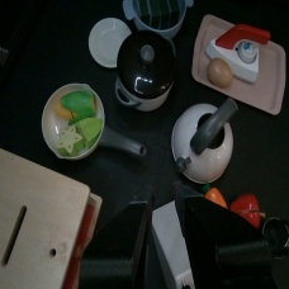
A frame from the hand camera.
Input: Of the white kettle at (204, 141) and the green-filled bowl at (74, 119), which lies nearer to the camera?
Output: white kettle
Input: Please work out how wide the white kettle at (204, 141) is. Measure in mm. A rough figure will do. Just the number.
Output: 112
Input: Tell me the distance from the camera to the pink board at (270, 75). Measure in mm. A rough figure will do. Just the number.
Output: 460
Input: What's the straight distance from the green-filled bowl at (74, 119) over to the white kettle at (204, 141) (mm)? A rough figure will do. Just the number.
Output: 243
